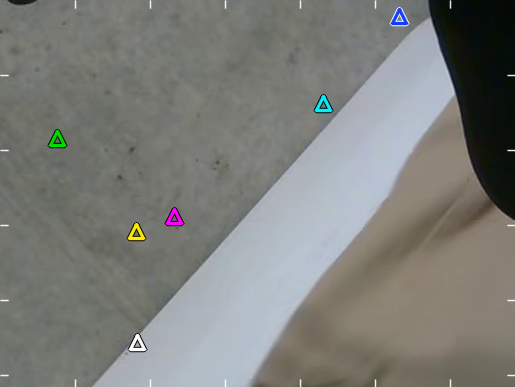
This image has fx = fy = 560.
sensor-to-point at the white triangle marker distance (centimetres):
65.0
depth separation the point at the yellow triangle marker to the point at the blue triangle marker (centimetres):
24.7
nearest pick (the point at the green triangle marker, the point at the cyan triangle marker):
point at the green triangle marker
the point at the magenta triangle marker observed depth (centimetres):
70.6
